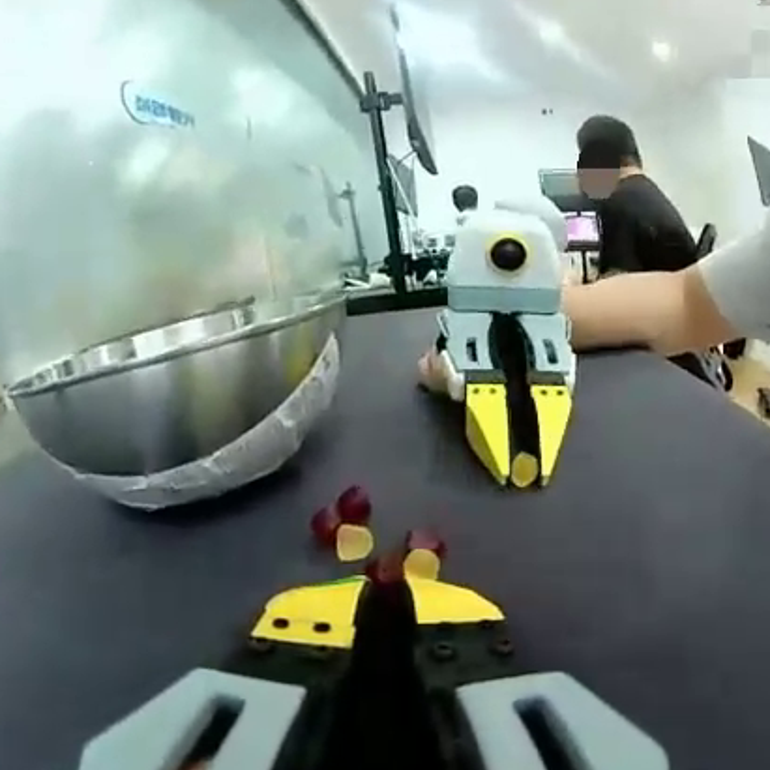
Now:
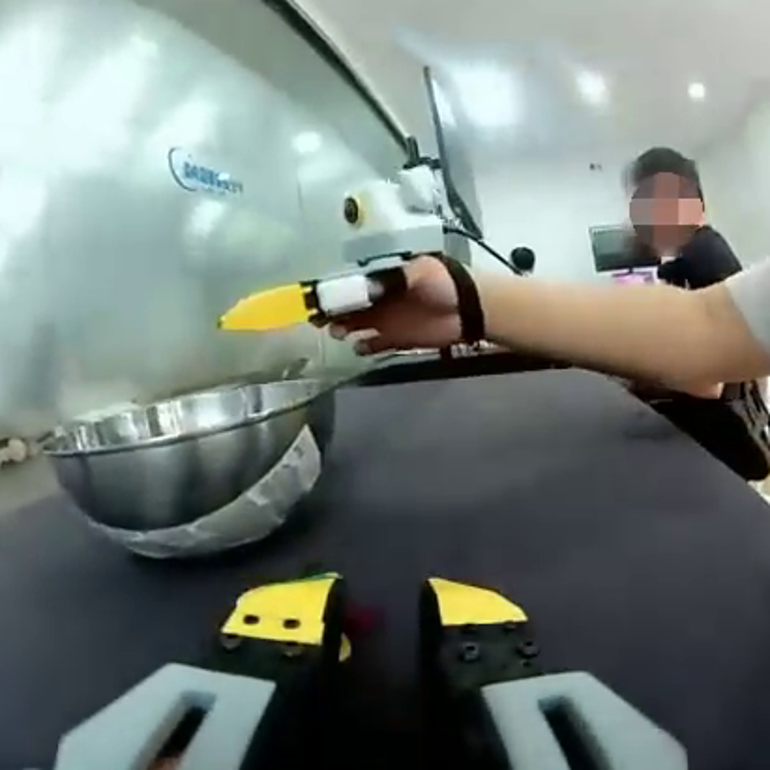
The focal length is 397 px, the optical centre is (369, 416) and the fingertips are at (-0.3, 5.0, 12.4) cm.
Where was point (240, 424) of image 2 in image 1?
[244, 336]
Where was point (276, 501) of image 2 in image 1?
[300, 422]
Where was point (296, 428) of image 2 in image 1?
[316, 336]
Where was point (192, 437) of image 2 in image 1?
[187, 352]
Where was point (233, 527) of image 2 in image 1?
[257, 456]
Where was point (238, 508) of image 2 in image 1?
[263, 433]
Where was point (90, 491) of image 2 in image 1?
[72, 434]
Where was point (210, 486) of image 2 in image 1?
[217, 411]
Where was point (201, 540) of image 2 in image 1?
[216, 477]
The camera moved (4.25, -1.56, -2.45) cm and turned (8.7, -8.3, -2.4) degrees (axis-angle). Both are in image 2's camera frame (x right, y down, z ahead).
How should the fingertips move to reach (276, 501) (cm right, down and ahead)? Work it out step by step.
Match in image 1: (300, 422)
Lens distortion: small
Corrected for the turn = (300, 422) rotated by (-8.7, 8.3, 2.4) degrees = (356, 481)
Disparity in x = 356 - 276 = 80 px
Pixels from centre = 356 - 369 = -13 px
Depth = (focal length · move right - pixels from centre · move ahead) / disparity = (397 · 4.25 - (-13) · (-2.45)) / 80 = (1687.25 - 31.85) / 80 = 1655.4 / 80 = 20.7 cm
Right of the camera ≈ -5.1 cm
Down from the camera ≈ 4.6 cm
Offset = (right, down, depth) - fingertips = (-5.1, 4.6, 20.7) - (-0.3, 5.0, 12.4) = (-4.8, -0.4, 8.3) cm
Between the fingers? no
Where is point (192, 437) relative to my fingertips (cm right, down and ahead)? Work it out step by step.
Match in image 1: (187, 352)
Lens distortion: too large to triangulate
Depth ≈ 15.6 cm
Right of the camera ≈ -7.5 cm
Down from the camera ≈ 0.9 cm
Offset = (right, down, depth) - fingertips = (-7.5, 0.9, 15.6) - (-0.3, 5.0, 12.4) = (-7.2, -4.1, 3.2) cm
Between the fingers? no
